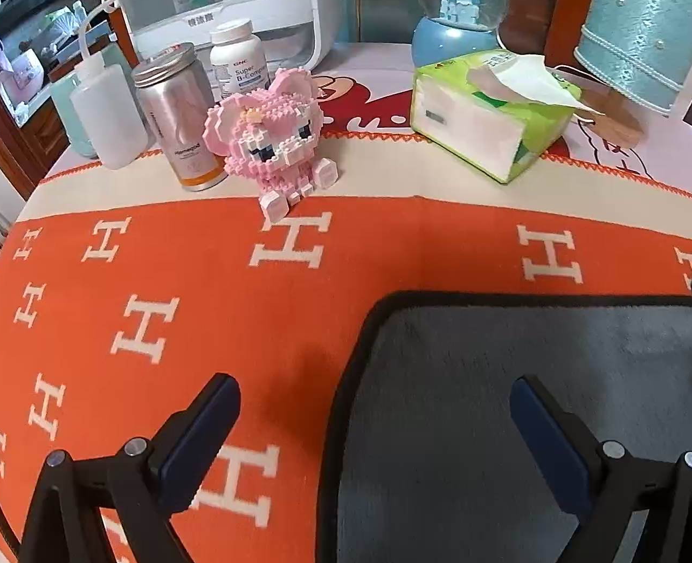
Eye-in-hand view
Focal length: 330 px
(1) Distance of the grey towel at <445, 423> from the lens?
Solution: 143 mm
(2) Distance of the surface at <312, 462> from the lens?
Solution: 145 mm
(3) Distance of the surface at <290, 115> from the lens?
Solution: 179 mm
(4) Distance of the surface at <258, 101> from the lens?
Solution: 169 mm
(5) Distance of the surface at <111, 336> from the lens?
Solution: 187 mm
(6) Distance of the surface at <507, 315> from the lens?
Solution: 167 mm
